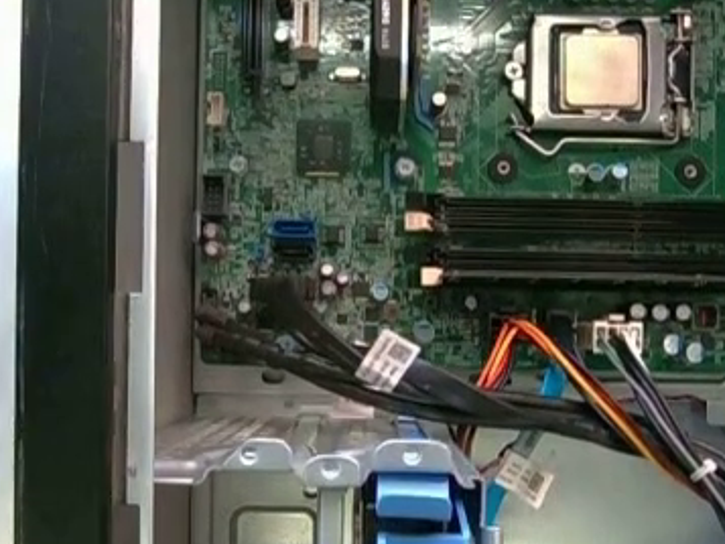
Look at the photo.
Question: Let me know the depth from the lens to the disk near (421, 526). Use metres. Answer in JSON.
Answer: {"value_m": 0.179}

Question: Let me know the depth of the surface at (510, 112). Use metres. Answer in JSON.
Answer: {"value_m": 0.326}

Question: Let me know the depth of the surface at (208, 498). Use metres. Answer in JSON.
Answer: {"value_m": 0.326}

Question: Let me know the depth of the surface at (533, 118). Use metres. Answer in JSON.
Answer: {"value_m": 0.323}

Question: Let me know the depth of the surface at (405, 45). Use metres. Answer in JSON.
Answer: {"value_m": 0.258}

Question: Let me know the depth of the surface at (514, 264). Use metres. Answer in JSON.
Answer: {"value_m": 0.312}

